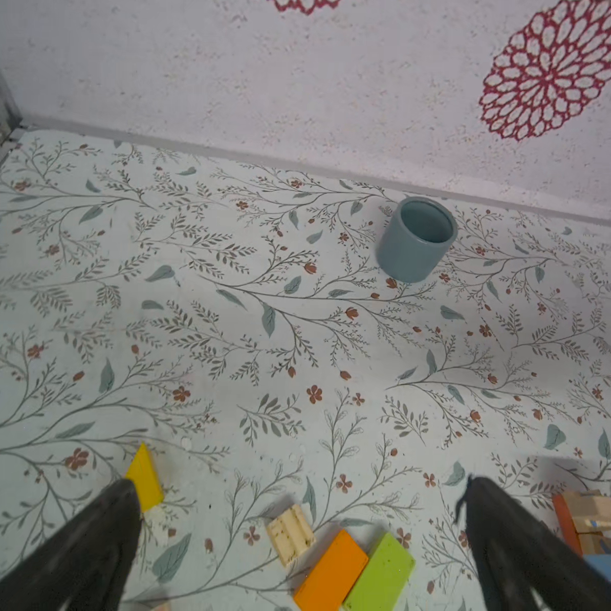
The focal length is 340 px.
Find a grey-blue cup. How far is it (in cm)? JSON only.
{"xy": [401, 256], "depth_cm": 41.2}
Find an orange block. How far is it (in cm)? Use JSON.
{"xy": [322, 592], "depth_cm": 25.3}
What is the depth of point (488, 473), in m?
0.337
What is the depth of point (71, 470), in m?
0.276
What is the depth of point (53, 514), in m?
0.260
